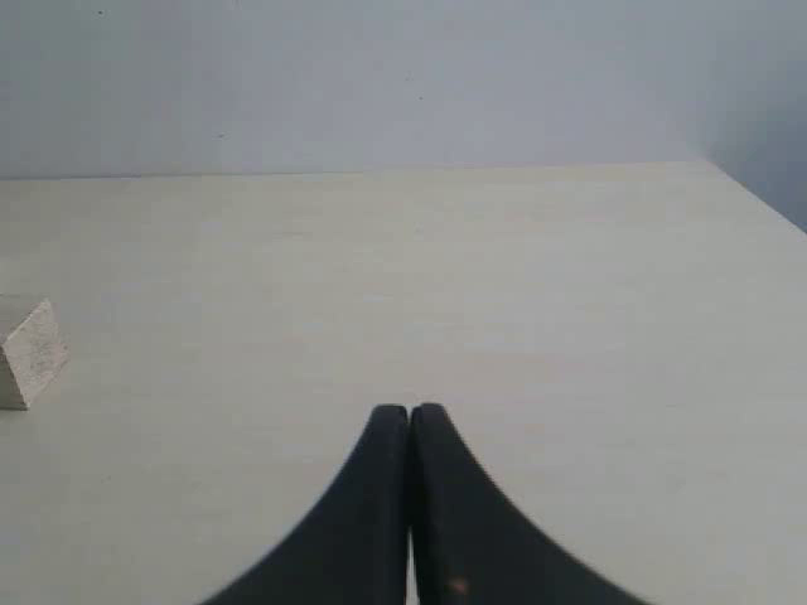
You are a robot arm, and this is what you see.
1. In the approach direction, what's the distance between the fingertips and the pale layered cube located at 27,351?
24 cm
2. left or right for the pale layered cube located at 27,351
Left
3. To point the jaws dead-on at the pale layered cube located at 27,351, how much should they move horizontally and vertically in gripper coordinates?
22 cm to the left, 10 cm down
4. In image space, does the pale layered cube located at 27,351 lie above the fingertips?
Yes
